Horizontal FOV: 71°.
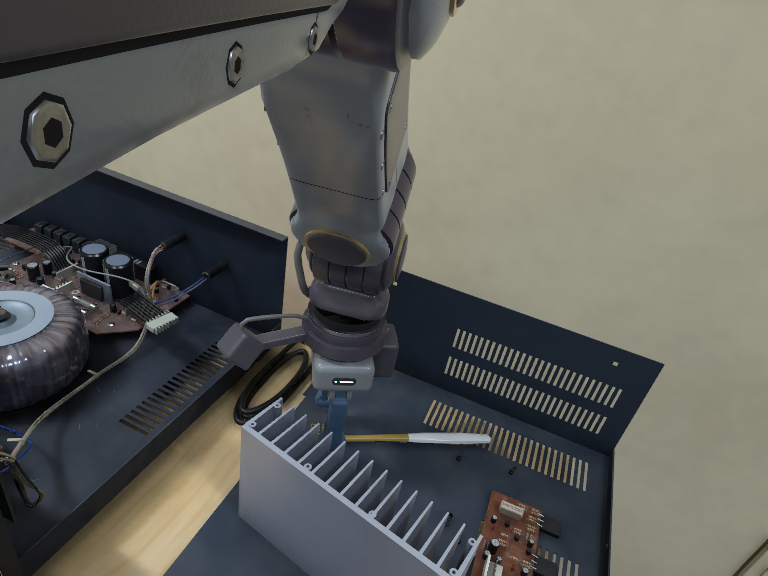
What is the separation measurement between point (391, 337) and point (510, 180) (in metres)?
0.442

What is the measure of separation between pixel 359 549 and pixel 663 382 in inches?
25.56

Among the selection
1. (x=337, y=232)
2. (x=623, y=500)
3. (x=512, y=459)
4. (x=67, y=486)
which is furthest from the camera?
(x=623, y=500)

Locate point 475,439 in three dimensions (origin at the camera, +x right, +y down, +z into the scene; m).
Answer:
(0.092, 0.152, 0.538)

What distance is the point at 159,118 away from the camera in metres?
0.043

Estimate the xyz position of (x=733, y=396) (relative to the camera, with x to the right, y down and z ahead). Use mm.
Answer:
(511, 159, 786)

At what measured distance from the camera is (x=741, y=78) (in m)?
0.623

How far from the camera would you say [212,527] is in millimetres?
425

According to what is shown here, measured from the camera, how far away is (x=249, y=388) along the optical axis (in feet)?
1.777

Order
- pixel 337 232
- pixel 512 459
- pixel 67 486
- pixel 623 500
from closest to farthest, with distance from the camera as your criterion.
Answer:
pixel 337 232 < pixel 67 486 < pixel 512 459 < pixel 623 500

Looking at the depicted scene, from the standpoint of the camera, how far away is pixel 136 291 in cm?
62.0

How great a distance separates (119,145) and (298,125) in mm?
178

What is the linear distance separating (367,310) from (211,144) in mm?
754

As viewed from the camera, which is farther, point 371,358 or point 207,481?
point 207,481

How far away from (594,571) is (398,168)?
377 millimetres

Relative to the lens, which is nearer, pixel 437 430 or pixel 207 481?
pixel 207 481

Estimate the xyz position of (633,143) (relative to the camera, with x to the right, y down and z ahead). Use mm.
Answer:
(326, -189, 702)

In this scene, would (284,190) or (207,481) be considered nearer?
(207,481)

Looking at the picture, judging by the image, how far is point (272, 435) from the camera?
39.3 centimetres

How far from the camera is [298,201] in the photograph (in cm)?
28.7

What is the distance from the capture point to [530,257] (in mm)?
835

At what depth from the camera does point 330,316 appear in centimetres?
46.6

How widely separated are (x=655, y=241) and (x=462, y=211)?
27.9 cm
